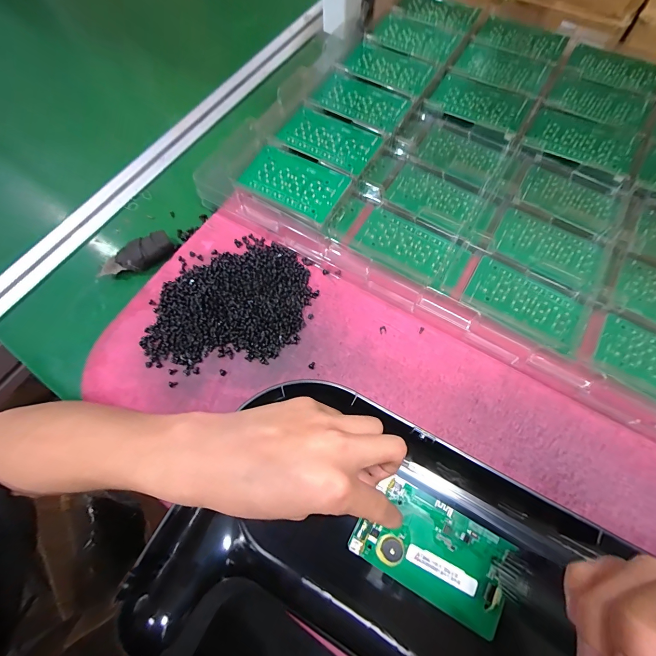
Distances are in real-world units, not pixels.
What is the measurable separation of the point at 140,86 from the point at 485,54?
3.122 feet

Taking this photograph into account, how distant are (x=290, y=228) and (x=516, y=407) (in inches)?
10.29

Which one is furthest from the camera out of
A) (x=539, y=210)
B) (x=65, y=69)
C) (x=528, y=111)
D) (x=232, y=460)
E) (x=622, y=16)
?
(x=65, y=69)

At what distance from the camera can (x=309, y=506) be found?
0.184 metres

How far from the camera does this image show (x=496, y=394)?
28.5 centimetres

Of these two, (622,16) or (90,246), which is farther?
(622,16)

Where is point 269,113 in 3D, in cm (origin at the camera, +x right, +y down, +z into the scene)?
(-6.6, -24.6, 38.3)

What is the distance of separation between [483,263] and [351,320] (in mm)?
138

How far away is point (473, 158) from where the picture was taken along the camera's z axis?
371 millimetres

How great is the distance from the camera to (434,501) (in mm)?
249

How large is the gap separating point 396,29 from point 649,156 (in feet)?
1.085

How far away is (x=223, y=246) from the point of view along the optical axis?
0.342 metres

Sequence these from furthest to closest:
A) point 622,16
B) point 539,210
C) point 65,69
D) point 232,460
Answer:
point 65,69, point 622,16, point 539,210, point 232,460

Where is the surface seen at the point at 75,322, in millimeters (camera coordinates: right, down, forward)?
(-250, -5, 332)

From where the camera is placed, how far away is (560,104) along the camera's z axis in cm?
38.2

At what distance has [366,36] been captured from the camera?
0.423m

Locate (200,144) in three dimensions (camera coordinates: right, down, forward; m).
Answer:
(-0.152, -0.217, 0.398)

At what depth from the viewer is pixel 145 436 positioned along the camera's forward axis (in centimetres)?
21.3

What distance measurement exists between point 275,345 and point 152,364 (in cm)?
11.1

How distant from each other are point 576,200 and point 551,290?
0.117 m

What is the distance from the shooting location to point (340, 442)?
200mm

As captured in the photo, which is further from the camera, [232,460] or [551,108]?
[551,108]

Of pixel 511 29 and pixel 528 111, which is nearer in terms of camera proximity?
pixel 528 111
